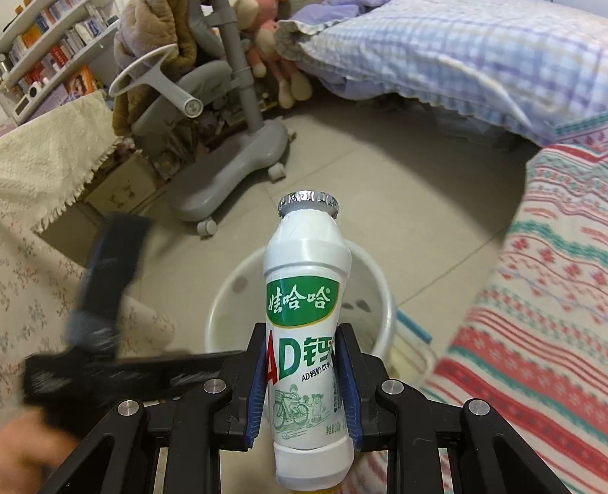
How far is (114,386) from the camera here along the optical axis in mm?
81

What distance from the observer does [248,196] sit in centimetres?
107.4

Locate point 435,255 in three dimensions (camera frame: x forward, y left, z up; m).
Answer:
(0.593, -0.319, -0.021)

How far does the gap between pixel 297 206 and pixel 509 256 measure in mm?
201

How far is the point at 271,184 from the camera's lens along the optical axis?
3.490ft

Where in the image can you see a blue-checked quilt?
[459,58]

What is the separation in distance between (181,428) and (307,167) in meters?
1.079

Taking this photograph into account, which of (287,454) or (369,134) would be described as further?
(369,134)

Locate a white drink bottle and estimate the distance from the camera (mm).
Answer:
(304, 303), 91 mm

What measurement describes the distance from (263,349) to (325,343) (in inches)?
0.94

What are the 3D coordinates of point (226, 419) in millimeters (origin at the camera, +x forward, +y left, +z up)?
(60, 21, -47)

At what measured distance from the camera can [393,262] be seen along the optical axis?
62.8cm

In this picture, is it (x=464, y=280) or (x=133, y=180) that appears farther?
(x=133, y=180)

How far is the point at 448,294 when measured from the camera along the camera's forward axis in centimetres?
52.0

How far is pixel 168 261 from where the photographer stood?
977 mm

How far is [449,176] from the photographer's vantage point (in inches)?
29.18

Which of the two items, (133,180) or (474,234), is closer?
(474,234)

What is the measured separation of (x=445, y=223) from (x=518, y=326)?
0.558m

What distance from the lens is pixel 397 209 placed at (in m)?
0.736
